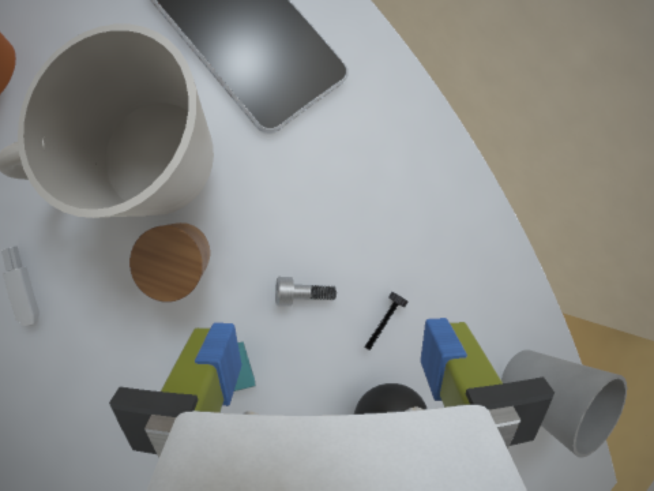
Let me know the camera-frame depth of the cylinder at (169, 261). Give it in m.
~0.169 meters
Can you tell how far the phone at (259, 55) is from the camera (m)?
~0.216 meters
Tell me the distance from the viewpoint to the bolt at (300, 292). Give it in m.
~0.230 meters
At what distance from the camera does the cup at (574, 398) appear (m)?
~0.209 meters
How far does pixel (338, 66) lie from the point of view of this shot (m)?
~0.229 meters
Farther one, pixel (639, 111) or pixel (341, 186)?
pixel (639, 111)
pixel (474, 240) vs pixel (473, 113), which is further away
pixel (473, 113)
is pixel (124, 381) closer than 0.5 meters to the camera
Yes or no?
yes
